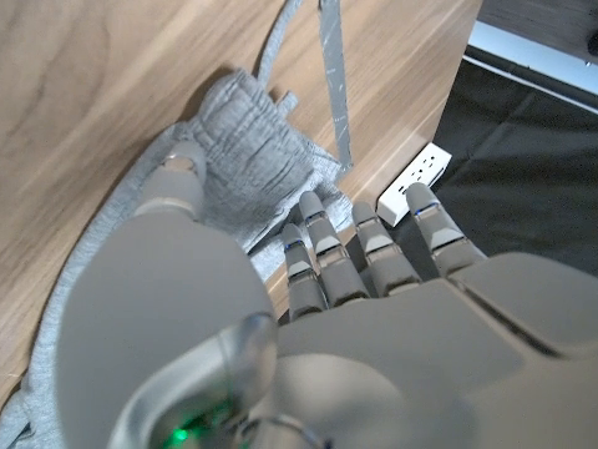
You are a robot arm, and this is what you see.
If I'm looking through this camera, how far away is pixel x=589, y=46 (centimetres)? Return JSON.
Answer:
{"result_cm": 105.2}
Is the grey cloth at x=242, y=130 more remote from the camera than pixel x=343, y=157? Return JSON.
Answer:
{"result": false}
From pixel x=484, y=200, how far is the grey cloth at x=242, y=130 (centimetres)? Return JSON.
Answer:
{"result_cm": 55.2}
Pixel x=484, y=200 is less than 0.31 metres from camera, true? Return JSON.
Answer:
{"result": false}
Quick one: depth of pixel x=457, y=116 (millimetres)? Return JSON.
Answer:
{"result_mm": 593}
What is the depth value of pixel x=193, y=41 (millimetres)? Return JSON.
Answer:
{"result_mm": 128}
